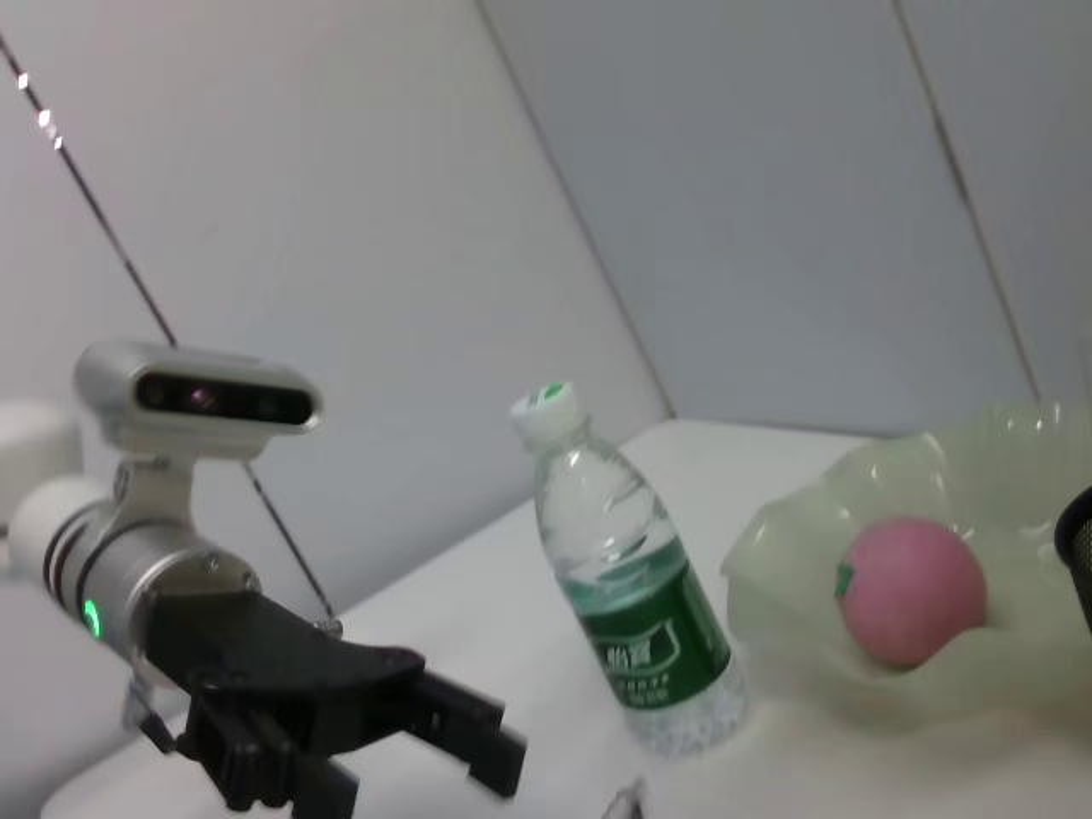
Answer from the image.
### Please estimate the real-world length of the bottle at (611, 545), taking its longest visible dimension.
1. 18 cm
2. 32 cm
1

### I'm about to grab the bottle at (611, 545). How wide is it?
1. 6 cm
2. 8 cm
1

